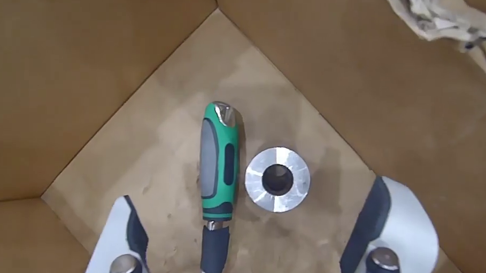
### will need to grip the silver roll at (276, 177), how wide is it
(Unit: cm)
4.9 centimeters

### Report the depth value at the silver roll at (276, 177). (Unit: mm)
199 millimeters

